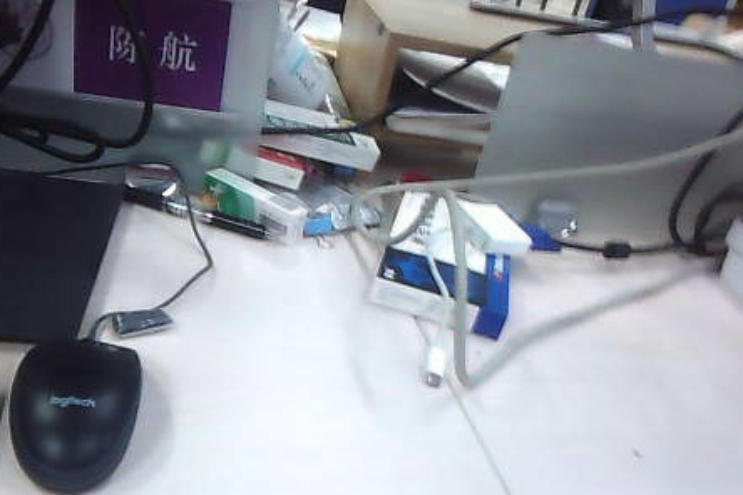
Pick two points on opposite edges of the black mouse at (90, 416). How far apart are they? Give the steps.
Actual size ≈ 5.9 cm
Endpoints: (10, 416), (136, 416)
Size in pixels = 136 − 10 = 126 px
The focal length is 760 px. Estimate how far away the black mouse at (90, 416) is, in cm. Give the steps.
Depth = focal length × actual size / size in pixels = 760 × 5.9 / 126 = 35.6 cm
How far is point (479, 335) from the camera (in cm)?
54.3
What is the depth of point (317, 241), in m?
0.62
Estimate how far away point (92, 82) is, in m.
0.57
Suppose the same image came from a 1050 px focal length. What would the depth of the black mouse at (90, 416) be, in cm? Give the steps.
Depth = focal length × actual size / size in pixels = 1050 × 5.9 / 126 = 49.2 cm
